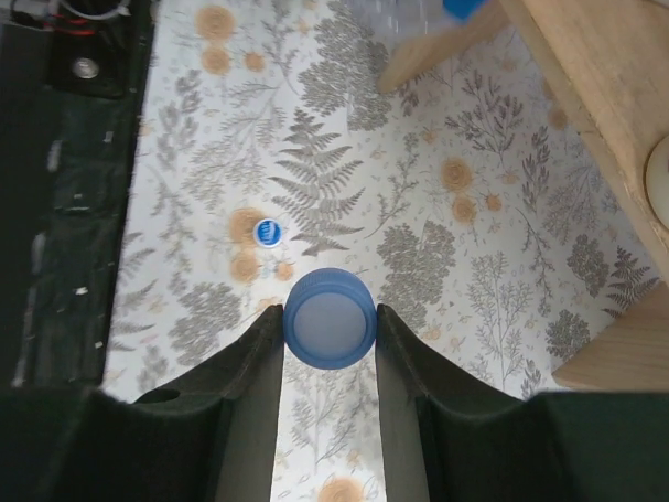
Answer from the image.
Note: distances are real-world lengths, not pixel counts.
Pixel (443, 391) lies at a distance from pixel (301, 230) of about 37.7 cm.
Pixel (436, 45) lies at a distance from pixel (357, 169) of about 14.2 cm.
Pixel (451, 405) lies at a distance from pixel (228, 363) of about 4.8 cm.
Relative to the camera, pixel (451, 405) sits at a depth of 6.7 cm.
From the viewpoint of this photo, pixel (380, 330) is 12.9 cm away.
